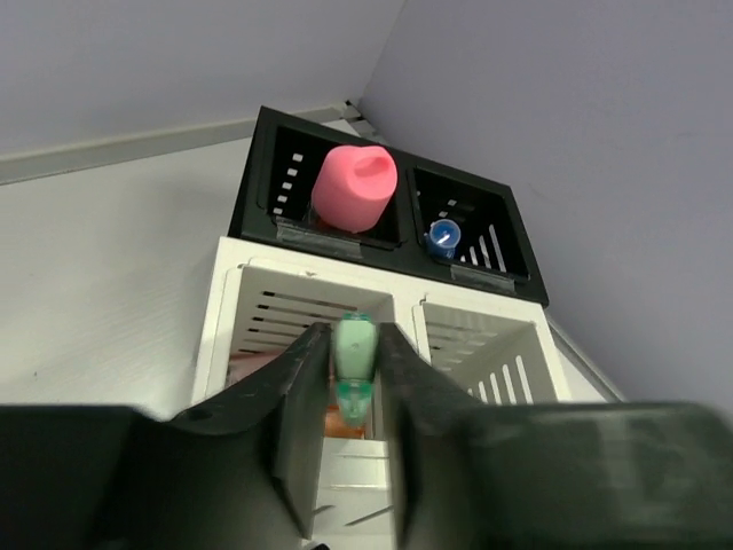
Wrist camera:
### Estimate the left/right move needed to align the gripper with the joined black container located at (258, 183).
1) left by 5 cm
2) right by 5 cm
1)

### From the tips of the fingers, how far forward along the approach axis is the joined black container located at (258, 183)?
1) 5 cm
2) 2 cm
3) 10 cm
3)

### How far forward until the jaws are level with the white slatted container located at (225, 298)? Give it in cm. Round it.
3 cm

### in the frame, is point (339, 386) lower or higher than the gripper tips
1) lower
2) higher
1)

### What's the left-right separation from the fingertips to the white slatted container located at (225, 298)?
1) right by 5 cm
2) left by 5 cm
2)

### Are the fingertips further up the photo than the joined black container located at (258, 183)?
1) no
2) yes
1)

